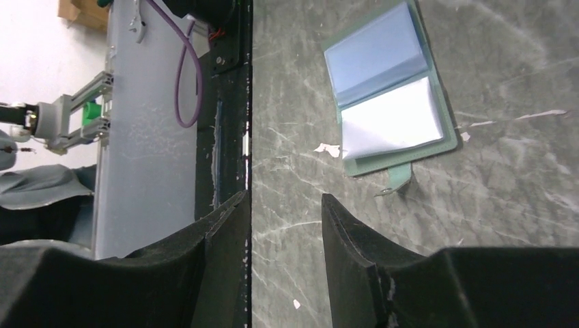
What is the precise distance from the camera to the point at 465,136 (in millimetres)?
244

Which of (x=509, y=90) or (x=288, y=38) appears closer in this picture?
(x=509, y=90)

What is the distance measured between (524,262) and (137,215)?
0.66m

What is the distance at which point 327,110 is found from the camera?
334mm

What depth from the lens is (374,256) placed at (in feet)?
0.23

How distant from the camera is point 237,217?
115mm

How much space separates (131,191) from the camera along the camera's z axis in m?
0.62

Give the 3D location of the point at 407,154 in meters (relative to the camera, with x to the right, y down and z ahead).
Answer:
(0.103, -0.007, 0.269)

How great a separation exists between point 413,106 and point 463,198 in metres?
0.09

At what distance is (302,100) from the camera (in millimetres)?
358

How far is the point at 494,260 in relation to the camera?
0.106ft

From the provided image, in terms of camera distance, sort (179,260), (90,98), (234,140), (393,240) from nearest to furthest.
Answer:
(179,260) → (393,240) → (234,140) → (90,98)

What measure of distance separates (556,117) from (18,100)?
2748 millimetres

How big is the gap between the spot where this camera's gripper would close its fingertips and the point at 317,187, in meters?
0.18

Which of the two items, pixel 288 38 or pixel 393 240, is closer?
pixel 393 240

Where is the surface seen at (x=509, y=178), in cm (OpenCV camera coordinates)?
(16.3, 1.2, 22.2)

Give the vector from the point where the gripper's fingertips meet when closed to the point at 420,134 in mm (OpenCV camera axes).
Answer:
(115, -43, 106)

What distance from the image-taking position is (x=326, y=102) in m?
0.34

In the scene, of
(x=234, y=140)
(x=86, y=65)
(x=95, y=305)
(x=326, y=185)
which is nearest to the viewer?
(x=95, y=305)

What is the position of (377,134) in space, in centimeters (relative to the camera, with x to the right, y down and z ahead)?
(7.7, -2.6, 27.6)

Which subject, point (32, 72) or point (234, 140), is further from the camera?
point (32, 72)

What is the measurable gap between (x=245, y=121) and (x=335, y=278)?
0.35 meters

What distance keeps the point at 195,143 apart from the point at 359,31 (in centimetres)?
31.0

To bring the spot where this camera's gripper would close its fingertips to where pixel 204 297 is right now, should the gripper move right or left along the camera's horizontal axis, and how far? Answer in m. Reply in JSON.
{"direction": "left", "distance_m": 0.018}

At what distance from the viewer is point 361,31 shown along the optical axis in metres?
0.30

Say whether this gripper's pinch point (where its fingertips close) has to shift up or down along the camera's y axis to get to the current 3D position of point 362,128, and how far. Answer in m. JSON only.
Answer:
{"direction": "up", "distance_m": 0.052}

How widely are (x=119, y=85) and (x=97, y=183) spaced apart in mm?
256
